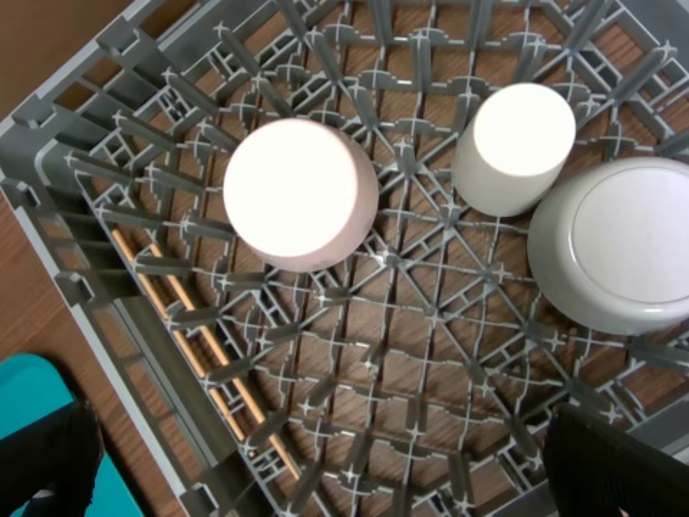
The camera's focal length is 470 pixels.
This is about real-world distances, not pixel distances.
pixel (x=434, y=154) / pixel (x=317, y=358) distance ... 198 mm
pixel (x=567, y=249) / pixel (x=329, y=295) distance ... 170 mm
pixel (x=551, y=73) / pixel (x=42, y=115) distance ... 420 mm
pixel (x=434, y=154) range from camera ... 386 mm
